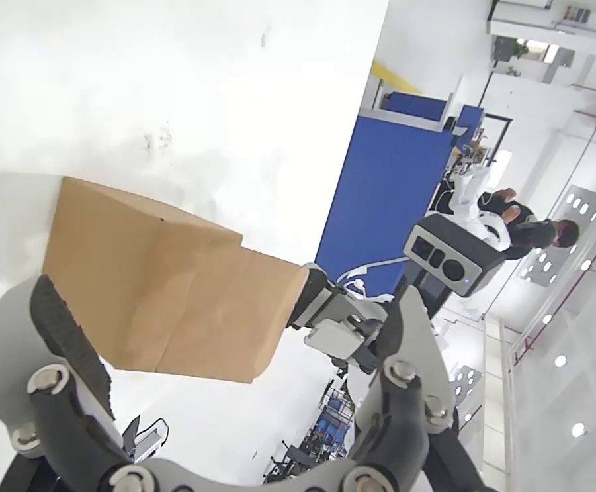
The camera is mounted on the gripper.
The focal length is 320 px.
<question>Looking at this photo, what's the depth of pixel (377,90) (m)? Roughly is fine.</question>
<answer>2.6 metres</answer>
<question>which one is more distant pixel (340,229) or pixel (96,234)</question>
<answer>Pixel (340,229)</answer>
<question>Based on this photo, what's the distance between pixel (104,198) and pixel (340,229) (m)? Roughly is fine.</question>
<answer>1.1 metres</answer>
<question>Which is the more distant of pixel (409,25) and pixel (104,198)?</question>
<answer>Pixel (409,25)</answer>
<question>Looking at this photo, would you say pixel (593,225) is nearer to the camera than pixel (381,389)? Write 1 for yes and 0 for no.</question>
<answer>0</answer>
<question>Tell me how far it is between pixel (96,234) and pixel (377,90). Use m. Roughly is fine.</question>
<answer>2.8 metres</answer>
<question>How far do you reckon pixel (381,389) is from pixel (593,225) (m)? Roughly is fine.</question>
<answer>7.7 metres</answer>
